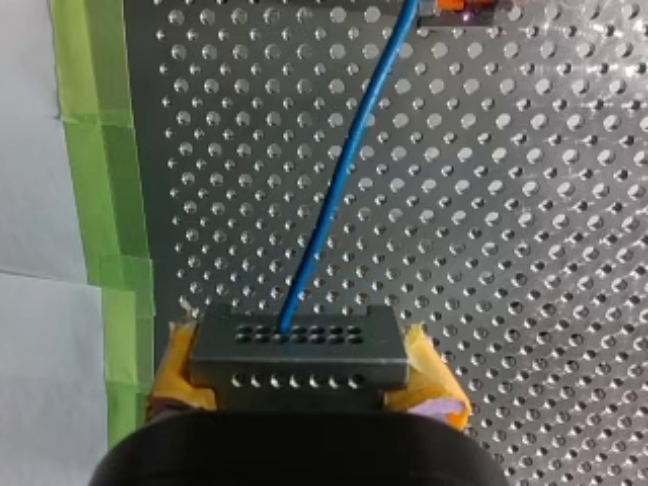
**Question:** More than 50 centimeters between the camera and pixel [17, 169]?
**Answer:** No.

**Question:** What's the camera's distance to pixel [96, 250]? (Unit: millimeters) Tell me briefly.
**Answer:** Pixel [96, 250] lies at roughly 434 millimeters from the camera.

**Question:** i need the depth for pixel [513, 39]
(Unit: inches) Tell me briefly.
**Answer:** The estimated depth of pixel [513, 39] from the camera is 14.1 inches.

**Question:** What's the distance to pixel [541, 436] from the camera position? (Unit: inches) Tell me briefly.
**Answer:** The camera sees pixel [541, 436] at a depth of 17.3 inches.

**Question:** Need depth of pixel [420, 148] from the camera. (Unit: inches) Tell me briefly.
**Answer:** Pixel [420, 148] appears at a camera distance of 15.1 inches.

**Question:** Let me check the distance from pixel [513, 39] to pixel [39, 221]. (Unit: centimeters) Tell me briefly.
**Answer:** Pixel [513, 39] and pixel [39, 221] sit about 33.8 centimeters from each other.

